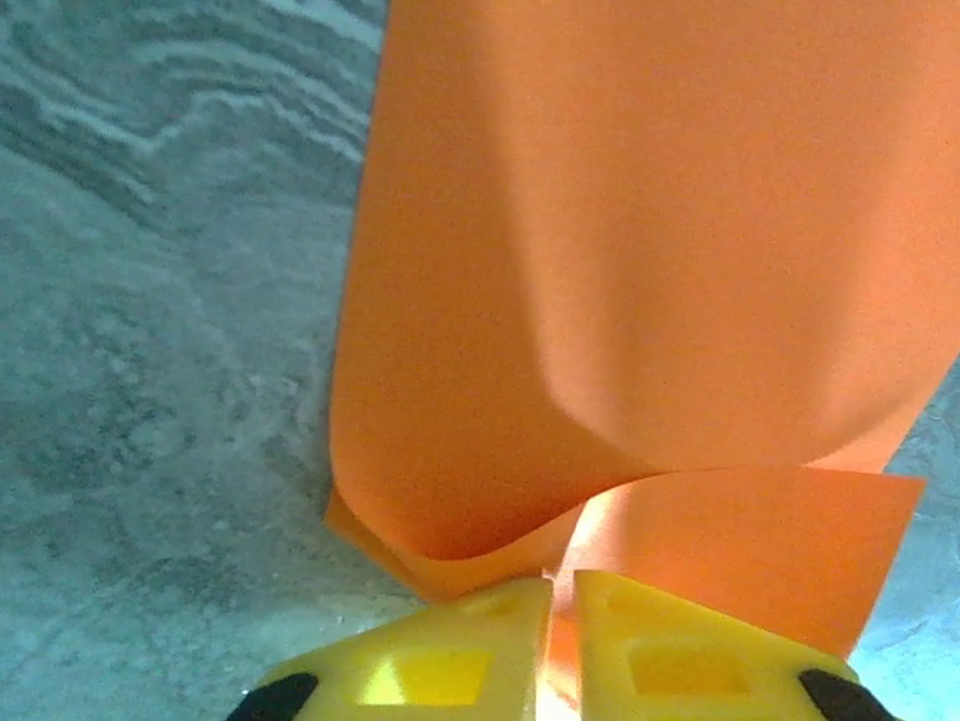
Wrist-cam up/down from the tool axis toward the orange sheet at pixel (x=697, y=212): Up
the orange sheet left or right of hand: Right
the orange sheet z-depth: 70 millimetres
